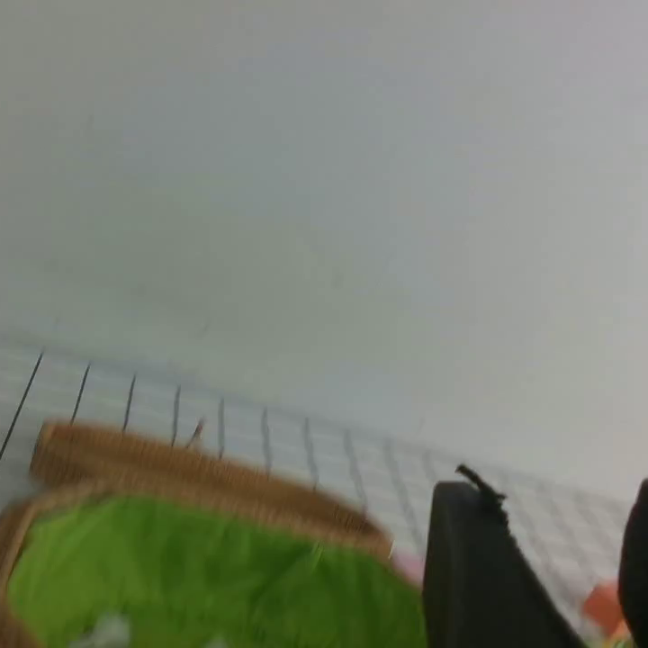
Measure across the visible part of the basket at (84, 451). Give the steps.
Real size ≈ 25.2 cm
Edges: (37, 443), (366, 515)
Size in pixels = √((366 − 37)² + (515 − 443)²) = 337 px
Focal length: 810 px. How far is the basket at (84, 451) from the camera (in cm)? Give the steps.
Distance from the camera = focal length × real size ÷ size in pixels = 810 × 25.2 ÷ 337 = 60.6 cm
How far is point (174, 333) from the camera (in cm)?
79.5
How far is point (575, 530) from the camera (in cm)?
84.2
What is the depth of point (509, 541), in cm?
9.2
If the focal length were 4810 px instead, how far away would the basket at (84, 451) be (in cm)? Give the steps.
Distance from the camera = focal length × real size ÷ size in pixels = 4810 × 25.2 ÷ 337 = 359.7 cm
